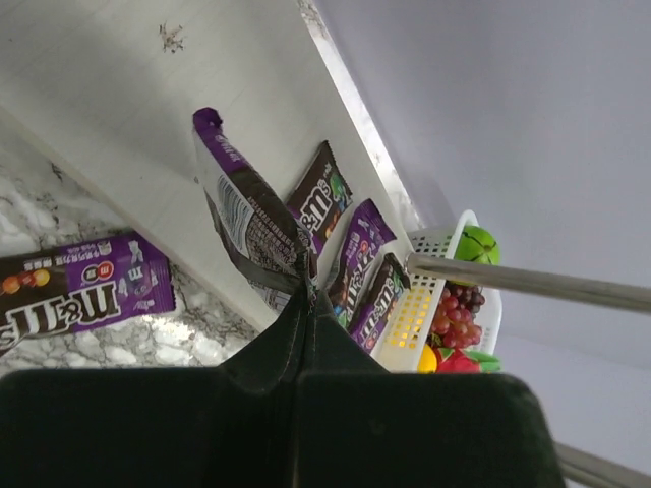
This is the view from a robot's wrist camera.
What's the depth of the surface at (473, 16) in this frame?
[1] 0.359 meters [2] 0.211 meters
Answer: 1
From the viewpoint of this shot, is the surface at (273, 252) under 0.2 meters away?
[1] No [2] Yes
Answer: 2
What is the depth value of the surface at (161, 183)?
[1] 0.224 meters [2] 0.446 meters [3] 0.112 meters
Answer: 1
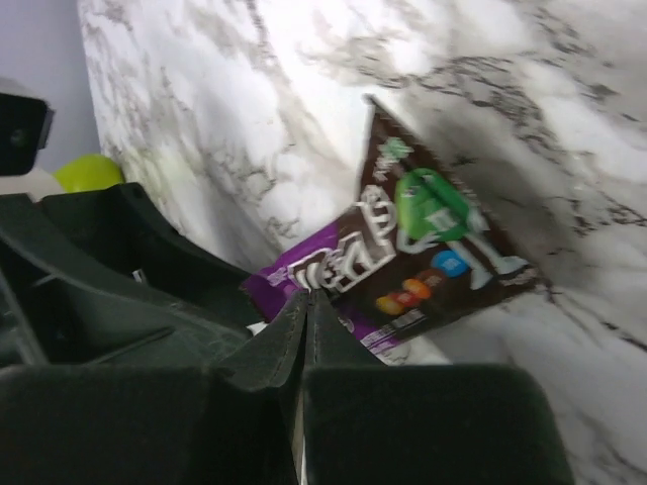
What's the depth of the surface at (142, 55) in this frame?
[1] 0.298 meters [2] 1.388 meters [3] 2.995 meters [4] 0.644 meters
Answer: 1
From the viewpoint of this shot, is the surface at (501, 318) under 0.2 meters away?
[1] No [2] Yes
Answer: 2
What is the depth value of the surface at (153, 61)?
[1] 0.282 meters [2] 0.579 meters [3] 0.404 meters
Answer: 1
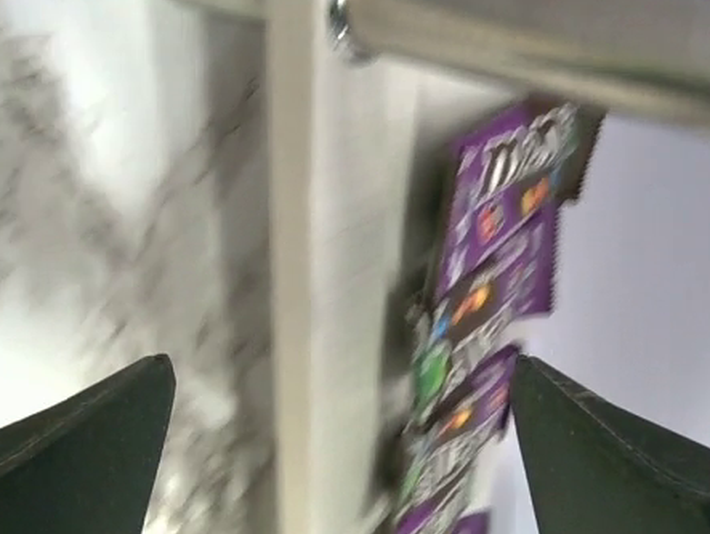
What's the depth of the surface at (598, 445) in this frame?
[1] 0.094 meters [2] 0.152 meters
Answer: 1
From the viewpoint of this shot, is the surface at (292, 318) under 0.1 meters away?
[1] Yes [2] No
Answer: 2
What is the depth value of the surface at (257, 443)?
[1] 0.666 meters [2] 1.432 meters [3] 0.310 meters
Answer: 3
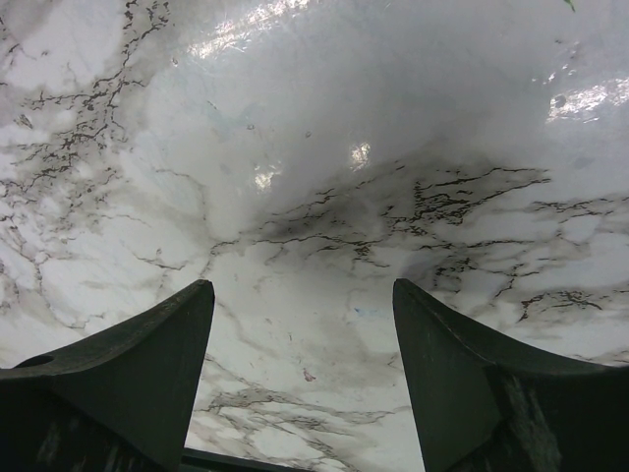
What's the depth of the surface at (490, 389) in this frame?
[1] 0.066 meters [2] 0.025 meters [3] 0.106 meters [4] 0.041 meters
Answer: 1
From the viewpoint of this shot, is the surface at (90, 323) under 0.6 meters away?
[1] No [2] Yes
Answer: 2
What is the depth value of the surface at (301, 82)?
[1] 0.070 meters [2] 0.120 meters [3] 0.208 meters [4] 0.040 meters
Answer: 2
